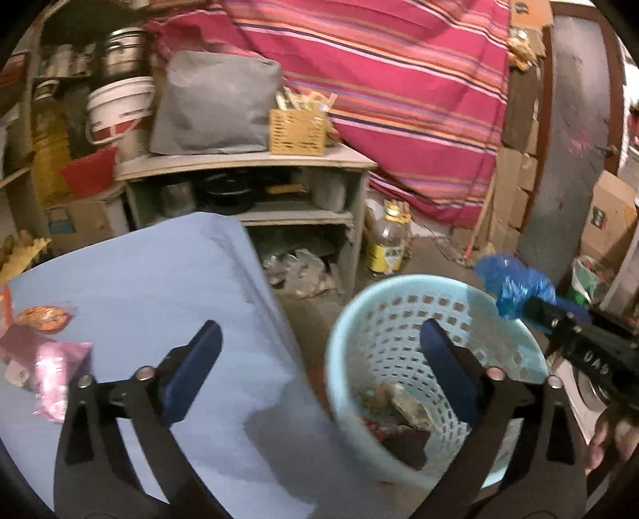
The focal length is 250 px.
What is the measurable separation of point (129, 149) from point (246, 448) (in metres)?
0.987

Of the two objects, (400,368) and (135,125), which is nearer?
(400,368)

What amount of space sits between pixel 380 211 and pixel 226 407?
1147mm

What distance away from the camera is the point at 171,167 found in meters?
0.561

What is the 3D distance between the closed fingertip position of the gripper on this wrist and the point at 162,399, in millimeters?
90

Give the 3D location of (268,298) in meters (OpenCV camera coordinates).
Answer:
(-0.068, 0.058, 0.320)

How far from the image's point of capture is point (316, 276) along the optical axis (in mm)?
942

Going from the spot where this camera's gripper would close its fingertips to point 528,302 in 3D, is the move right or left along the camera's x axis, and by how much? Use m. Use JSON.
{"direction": "right", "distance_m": 0.164}

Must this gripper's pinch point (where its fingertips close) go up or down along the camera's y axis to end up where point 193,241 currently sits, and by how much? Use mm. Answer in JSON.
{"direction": "up", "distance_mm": 55}

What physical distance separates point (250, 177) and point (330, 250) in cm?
43.3

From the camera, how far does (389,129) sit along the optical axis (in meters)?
0.925

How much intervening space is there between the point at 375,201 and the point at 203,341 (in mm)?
1196

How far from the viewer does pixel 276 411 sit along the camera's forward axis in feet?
0.521

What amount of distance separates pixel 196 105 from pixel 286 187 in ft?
1.293

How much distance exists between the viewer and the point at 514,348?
214 mm

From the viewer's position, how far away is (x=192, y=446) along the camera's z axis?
0.401 feet

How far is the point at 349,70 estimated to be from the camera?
0.769 metres

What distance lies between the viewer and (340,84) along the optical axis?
794 millimetres

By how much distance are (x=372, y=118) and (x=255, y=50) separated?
0.560 m

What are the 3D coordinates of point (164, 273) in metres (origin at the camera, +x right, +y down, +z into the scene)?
(-0.208, 0.025, 0.283)

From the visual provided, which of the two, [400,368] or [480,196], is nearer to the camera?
[400,368]

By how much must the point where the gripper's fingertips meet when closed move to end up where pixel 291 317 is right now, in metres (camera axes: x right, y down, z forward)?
(-0.104, 0.198, 0.760)

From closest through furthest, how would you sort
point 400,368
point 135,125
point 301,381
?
1. point 301,381
2. point 400,368
3. point 135,125

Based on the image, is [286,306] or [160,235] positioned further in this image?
[286,306]

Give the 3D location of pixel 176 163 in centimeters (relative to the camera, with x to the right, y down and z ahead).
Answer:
(-41.0, -26.2, 58.8)

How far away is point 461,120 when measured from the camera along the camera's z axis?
0.942 meters

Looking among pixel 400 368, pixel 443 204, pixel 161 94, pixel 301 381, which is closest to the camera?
pixel 301 381
